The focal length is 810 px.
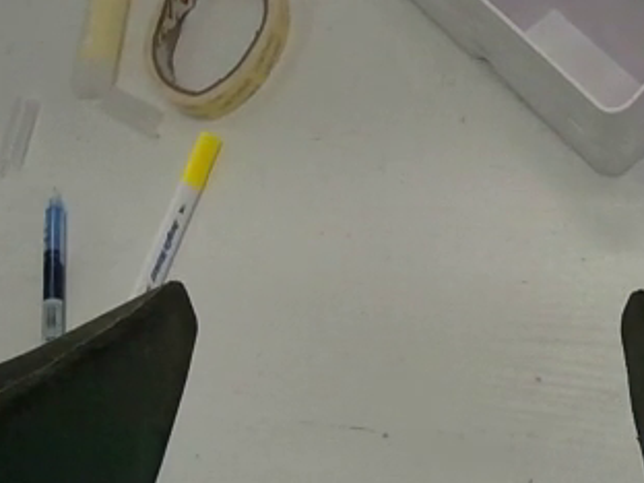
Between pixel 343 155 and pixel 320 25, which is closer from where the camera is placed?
pixel 343 155

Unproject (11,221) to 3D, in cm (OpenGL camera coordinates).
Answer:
(-16.8, 1.1, -47.1)

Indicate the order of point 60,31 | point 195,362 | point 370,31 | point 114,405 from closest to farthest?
point 114,405
point 195,362
point 370,31
point 60,31

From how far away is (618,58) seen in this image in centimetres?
37.4

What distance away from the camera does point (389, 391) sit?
0.369m

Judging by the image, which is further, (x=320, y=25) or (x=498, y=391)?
(x=320, y=25)

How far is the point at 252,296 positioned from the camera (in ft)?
1.338

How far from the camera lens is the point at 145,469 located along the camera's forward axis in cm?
13.3

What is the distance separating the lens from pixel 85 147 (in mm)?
473

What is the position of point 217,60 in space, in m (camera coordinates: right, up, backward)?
(-0.057, 0.102, -0.464)

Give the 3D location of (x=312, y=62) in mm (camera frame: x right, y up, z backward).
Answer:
(-4, 97, -443)

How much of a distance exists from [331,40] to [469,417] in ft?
0.712

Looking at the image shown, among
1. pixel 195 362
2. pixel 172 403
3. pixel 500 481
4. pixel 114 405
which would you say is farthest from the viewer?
pixel 195 362

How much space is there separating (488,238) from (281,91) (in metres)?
0.144

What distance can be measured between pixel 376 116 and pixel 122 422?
314mm

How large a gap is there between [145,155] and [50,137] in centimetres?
6.5

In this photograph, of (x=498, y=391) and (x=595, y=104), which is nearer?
(x=595, y=104)

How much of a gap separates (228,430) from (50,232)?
151 millimetres

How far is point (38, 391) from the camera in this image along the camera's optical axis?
10.1 centimetres

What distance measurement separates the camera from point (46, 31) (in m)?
0.513

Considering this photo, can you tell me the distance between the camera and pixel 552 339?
35.2 cm

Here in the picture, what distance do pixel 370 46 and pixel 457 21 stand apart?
61 millimetres

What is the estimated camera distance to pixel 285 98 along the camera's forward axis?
441 mm
